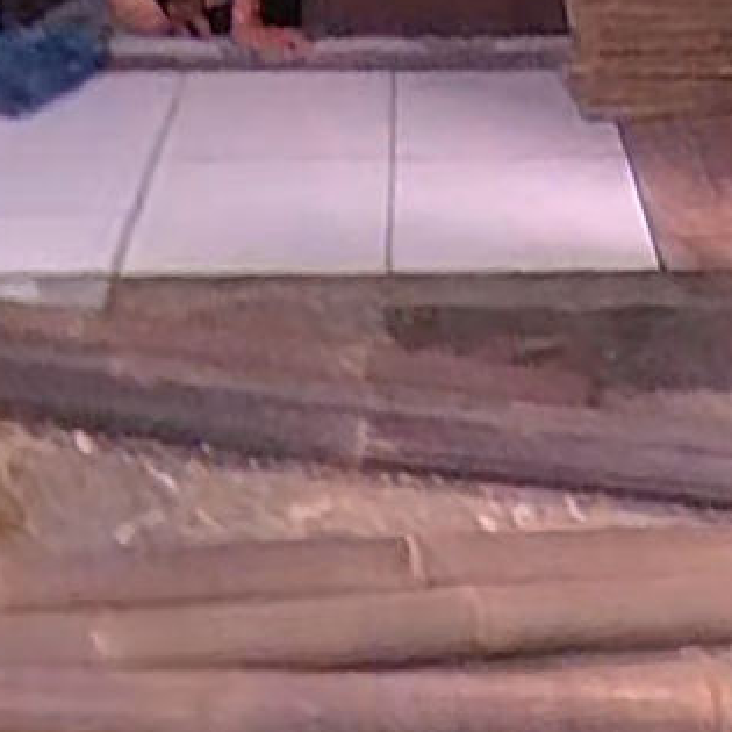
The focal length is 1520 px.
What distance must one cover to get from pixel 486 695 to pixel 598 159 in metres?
1.262

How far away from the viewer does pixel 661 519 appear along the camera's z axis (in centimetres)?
170.8

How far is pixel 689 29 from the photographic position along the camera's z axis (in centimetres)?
243.1

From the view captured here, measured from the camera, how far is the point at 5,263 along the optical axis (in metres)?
2.138

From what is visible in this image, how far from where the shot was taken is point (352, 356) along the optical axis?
6.441ft

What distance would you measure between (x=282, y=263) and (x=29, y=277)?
37.5 cm

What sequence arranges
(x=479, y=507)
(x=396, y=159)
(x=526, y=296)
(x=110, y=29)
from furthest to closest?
1. (x=110, y=29)
2. (x=396, y=159)
3. (x=526, y=296)
4. (x=479, y=507)

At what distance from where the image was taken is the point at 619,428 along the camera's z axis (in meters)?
1.845

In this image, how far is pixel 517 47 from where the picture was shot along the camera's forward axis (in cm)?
282.6

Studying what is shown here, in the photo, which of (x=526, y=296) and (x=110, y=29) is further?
(x=110, y=29)

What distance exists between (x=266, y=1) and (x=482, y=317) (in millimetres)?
960

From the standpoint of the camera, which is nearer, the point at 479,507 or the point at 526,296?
the point at 479,507

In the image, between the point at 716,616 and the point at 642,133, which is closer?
the point at 716,616

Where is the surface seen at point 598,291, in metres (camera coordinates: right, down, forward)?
(0.331, -0.106, 2.138)

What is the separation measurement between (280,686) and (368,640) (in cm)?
11.7

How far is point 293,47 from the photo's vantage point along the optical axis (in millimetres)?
2780

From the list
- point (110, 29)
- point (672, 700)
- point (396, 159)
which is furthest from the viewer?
point (110, 29)

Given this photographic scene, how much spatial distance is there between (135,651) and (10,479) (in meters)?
0.448

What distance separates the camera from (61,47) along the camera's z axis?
2710 mm

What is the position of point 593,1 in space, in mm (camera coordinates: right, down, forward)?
(363, -581, 2377)

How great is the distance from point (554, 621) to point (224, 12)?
5.102 ft

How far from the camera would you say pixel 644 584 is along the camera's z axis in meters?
1.606

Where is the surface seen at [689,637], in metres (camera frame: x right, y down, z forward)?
(0.337, 0.283, 1.577)
